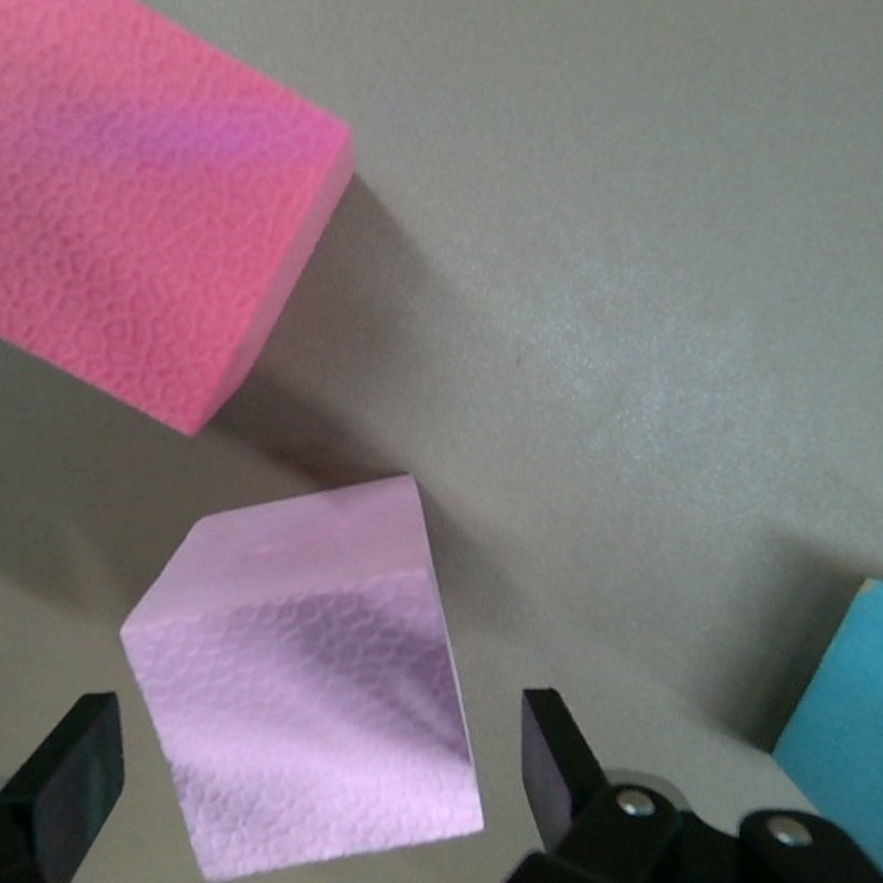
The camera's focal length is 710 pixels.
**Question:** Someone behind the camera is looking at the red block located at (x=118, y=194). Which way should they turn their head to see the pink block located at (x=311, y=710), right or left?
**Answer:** right

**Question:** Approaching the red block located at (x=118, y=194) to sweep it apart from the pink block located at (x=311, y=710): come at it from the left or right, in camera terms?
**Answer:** right

